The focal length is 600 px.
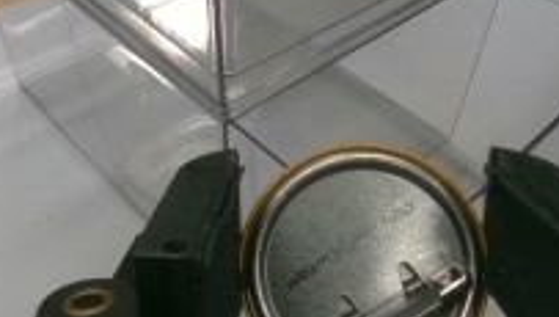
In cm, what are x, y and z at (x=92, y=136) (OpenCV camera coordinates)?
(-8.6, -1.0, 27.7)

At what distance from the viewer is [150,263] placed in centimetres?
7.3

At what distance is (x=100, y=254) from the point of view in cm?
26.8

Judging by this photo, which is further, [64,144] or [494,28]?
[64,144]

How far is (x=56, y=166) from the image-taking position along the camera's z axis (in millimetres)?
304

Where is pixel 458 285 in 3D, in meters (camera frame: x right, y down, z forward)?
(0.029, 0.021, 0.097)

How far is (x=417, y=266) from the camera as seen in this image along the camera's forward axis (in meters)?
0.099

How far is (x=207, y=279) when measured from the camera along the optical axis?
75 millimetres

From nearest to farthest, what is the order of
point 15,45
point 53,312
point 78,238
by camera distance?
point 53,312, point 78,238, point 15,45

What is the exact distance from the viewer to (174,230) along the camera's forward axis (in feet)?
0.259

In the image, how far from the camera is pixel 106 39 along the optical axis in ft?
0.685

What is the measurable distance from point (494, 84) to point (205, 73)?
0.583ft

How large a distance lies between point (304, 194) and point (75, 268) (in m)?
0.188

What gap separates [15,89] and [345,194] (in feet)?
0.951

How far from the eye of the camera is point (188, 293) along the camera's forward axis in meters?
0.073

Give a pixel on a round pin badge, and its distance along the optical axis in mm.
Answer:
(364,271), 99 mm

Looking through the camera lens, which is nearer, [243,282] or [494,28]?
[243,282]

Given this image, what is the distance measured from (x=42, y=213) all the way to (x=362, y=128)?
0.545 feet
